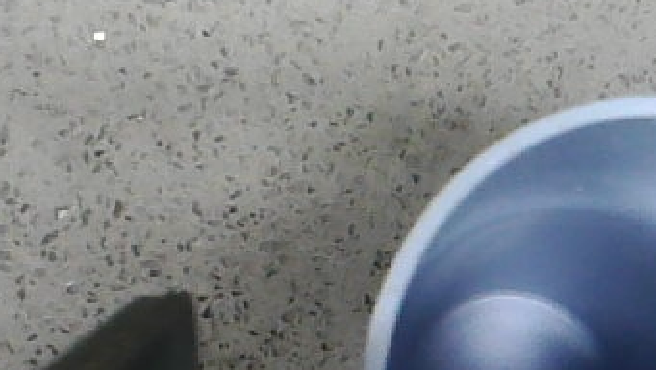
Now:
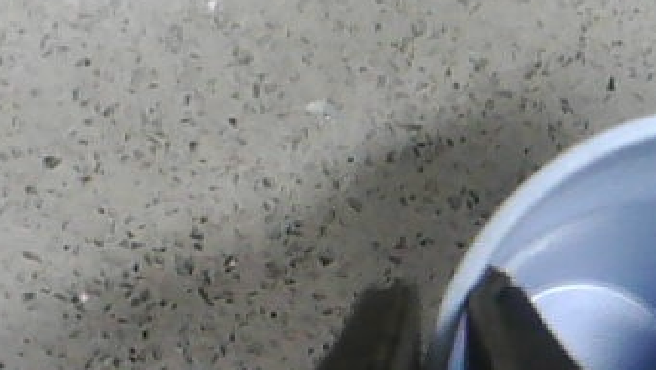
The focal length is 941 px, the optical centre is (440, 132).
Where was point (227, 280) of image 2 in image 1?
out of view
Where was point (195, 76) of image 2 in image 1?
out of view
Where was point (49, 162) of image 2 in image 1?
out of view
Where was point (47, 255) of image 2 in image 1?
out of view
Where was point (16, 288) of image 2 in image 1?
out of view
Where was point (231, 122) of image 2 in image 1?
out of view
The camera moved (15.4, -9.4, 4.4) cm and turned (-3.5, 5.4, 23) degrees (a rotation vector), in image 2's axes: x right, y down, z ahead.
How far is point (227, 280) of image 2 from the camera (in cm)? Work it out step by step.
Same point in image 1: out of view, so can't triangulate
Depth ≈ 21.4 cm
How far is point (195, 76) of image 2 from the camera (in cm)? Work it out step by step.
Same point in image 1: out of view, so can't triangulate
Depth ≈ 22.5 cm
